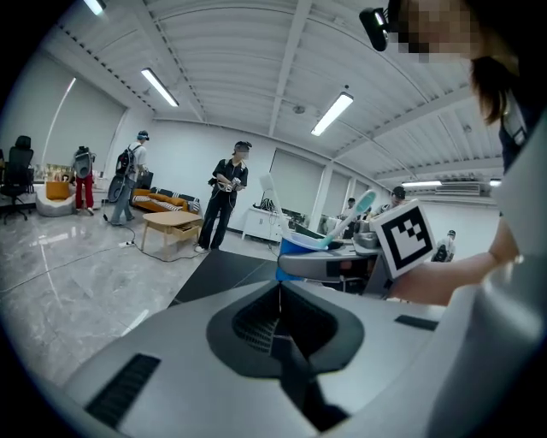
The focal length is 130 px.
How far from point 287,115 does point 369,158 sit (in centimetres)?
247.1

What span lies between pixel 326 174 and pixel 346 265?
162.00 inches

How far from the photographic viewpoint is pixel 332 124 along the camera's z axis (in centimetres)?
225.8

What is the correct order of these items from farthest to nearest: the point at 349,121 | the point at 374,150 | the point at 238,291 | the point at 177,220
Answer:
1. the point at 374,150
2. the point at 349,121
3. the point at 177,220
4. the point at 238,291

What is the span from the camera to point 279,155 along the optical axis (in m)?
3.536

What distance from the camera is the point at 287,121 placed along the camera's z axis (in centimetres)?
260.1

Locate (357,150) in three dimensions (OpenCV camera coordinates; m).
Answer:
(2.125, -1.747, 2.818)

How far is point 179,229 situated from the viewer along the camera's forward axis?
135.3 centimetres

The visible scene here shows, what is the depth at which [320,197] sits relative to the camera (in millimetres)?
3784

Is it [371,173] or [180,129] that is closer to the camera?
[180,129]

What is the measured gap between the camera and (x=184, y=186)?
305.2 centimetres

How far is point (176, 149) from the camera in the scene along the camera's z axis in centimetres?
285.2

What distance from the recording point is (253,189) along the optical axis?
346.1cm

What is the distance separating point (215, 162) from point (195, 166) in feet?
1.919

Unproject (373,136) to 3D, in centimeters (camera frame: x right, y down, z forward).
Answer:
(191.9, -160.1, 192.2)

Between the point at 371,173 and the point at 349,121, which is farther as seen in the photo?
the point at 371,173

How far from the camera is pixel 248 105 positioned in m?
2.265

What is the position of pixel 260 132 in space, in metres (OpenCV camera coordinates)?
(-0.417, -2.283, 3.055)

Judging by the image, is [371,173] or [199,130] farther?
[371,173]

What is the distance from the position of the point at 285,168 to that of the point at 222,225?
2.586m

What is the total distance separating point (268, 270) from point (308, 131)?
11.218ft

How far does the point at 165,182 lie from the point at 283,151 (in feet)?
11.511

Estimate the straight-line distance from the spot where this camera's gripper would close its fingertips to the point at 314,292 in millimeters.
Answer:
35

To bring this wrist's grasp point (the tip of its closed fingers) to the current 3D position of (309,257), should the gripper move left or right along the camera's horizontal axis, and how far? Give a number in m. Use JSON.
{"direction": "right", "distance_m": 0.032}

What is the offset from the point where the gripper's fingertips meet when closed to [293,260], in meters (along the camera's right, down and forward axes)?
(0.014, -0.001, 0.043)

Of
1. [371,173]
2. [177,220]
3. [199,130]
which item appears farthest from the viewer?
[371,173]

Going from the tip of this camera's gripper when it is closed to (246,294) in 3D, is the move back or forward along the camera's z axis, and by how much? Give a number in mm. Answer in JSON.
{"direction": "back", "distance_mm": 32}
